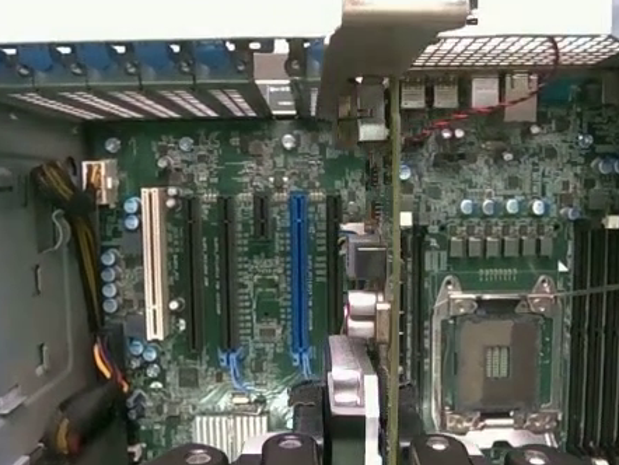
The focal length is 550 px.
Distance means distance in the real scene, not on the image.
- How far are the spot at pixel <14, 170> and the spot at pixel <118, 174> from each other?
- roughly 7 cm
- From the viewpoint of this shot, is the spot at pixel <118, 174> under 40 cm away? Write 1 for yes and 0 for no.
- 1
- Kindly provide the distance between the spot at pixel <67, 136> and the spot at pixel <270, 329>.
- roughly 15 cm
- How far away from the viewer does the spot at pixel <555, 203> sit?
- roughly 31 cm
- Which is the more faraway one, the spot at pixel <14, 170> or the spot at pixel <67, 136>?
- the spot at pixel <67, 136>
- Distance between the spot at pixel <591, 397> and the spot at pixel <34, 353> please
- roughly 30 cm
